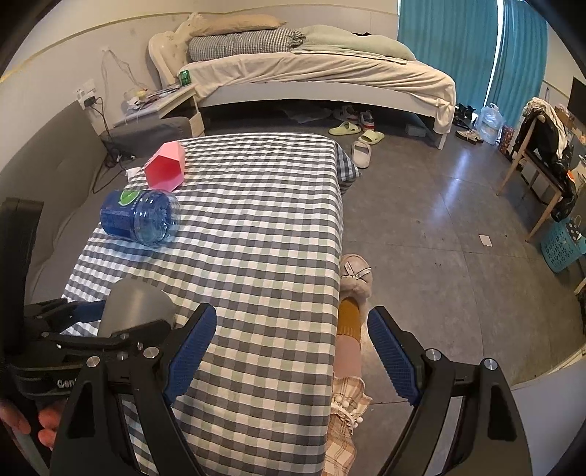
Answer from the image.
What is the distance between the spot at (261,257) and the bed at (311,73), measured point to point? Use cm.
142.7
